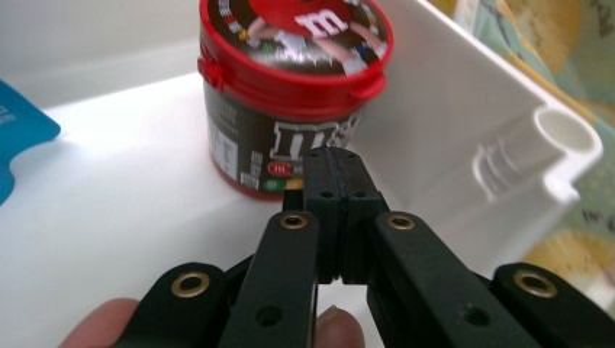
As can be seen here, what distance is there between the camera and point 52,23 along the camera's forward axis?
14.8 cm

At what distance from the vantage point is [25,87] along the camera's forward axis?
0.500 ft

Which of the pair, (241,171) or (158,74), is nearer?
(241,171)

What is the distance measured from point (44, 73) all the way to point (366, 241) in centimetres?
18.1

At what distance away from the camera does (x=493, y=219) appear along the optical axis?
0.293ft

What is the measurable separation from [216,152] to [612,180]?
13.5 cm

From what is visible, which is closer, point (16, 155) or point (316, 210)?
point (316, 210)

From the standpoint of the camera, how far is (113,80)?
6.60 inches

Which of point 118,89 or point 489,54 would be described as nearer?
point 489,54

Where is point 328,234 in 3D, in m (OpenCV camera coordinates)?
(0.005, 0.015, 0.080)

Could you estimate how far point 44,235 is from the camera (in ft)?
0.394

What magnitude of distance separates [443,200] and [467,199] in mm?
14

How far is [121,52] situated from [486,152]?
0.617 ft

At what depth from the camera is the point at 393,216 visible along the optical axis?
2.96 inches

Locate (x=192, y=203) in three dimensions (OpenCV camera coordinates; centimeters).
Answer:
(-5.1, 1.3, 13.9)

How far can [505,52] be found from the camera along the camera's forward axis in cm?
10.6

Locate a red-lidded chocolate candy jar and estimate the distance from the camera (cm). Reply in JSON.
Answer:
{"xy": [290, 94], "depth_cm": 8.2}

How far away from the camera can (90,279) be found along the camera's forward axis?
0.115 m
